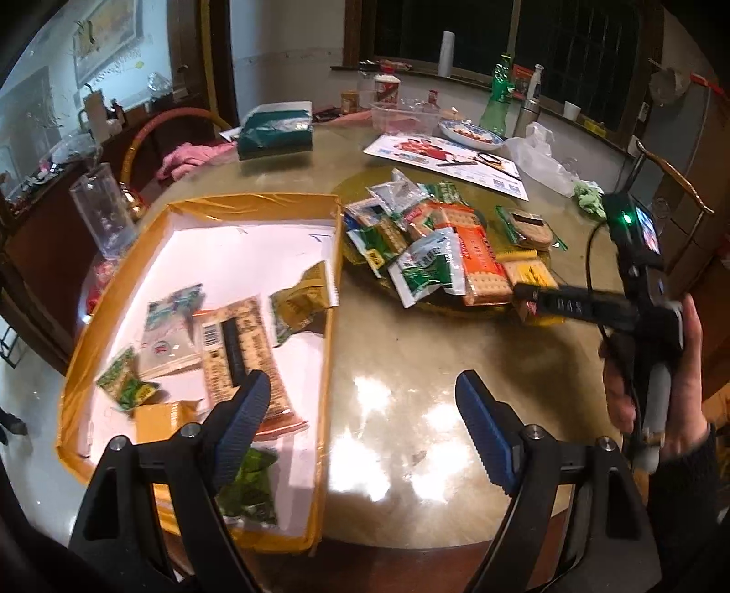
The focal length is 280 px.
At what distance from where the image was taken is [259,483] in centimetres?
14.2

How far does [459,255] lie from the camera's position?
0.809 ft

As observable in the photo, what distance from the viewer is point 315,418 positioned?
18.8 cm

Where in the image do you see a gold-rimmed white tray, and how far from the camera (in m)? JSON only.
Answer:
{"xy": [255, 251], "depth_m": 0.288}

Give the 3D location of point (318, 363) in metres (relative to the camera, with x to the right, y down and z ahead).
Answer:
(-0.034, 0.048, 0.215)

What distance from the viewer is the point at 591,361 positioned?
0.838ft

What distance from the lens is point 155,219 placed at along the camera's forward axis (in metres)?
0.26

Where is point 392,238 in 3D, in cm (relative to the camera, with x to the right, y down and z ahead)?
(3.0, -6.3, 27.6)

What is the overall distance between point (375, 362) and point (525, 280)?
179 mm

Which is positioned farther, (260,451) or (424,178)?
(424,178)

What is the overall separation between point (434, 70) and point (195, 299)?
170.7 centimetres

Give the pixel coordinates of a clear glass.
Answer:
(103, 215)

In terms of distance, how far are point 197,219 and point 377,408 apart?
0.999 ft

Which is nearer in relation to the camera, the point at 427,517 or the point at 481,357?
the point at 427,517

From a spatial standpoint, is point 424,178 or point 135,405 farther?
point 424,178

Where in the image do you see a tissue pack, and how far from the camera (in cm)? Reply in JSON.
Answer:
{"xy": [276, 132], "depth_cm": 42.7}

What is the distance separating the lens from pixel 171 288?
250 millimetres

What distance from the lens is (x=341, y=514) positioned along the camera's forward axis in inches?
6.64

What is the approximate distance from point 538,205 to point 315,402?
528 mm

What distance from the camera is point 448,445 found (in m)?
0.21
